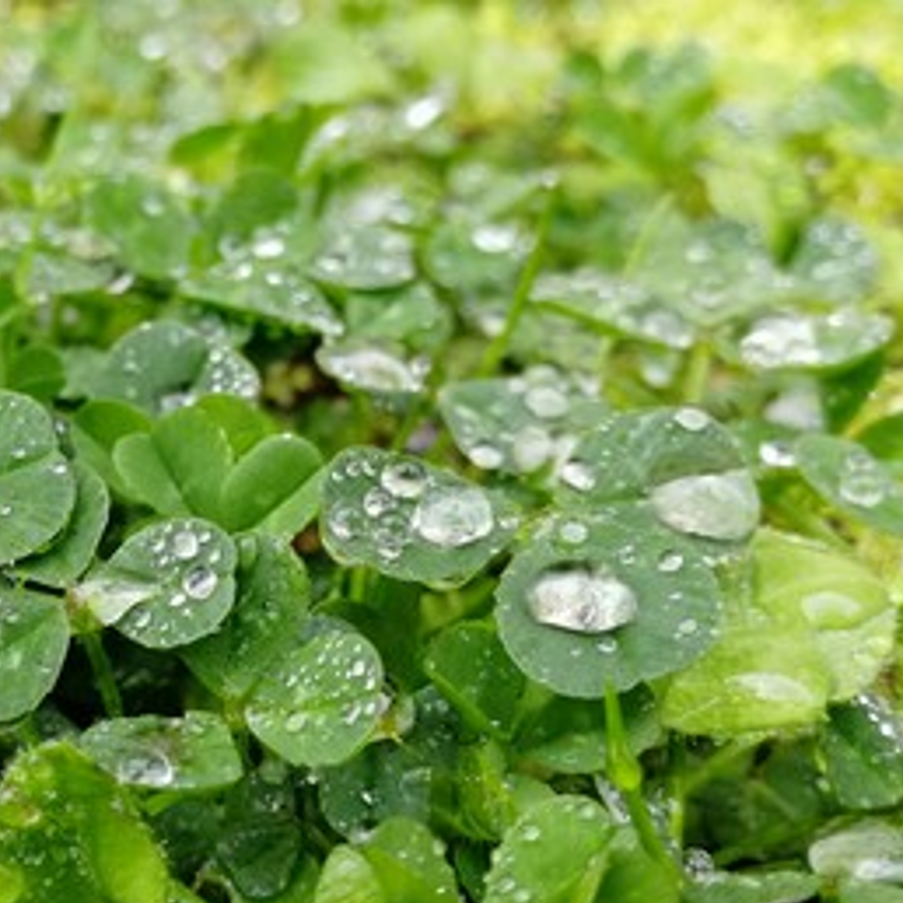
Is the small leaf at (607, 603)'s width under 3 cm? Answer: yep
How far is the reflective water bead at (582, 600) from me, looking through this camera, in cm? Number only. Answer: 14.5
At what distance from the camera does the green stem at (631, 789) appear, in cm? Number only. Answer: 13.8
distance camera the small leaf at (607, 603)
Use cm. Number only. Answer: 14.5
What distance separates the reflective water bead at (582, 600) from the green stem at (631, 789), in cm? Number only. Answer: 1.3
